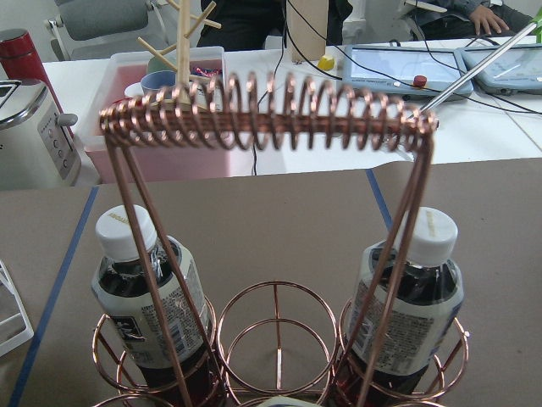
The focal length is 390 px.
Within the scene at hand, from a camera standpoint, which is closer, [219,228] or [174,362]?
[174,362]

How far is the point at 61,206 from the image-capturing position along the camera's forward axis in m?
0.546

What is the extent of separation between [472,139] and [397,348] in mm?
693

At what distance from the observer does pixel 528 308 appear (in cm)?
41.4

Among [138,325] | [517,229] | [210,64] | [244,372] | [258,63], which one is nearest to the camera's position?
[138,325]

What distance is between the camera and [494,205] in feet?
1.719

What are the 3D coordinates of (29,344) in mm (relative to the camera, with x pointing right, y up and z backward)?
(-245, -141, -397)

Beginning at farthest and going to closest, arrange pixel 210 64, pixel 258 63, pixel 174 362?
pixel 258 63, pixel 210 64, pixel 174 362

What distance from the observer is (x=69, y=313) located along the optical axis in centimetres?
42.3

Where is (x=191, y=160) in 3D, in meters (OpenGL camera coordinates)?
(-0.135, 0.076, -0.668)

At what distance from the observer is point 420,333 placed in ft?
0.746

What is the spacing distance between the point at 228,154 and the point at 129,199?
1.819 ft

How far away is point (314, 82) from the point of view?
3.249 ft

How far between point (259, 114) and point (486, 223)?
487 millimetres

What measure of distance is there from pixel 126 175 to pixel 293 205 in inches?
11.86

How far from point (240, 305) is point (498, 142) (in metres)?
0.662

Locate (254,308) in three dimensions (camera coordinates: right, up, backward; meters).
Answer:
(-0.018, -0.110, -0.422)

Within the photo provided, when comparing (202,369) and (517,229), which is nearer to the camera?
(202,369)

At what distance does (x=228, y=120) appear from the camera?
10.3 cm

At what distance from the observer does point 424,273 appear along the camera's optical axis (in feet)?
0.714

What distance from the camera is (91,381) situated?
0.370m

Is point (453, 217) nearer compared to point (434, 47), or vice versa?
point (453, 217)

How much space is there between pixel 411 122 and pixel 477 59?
108.1 cm
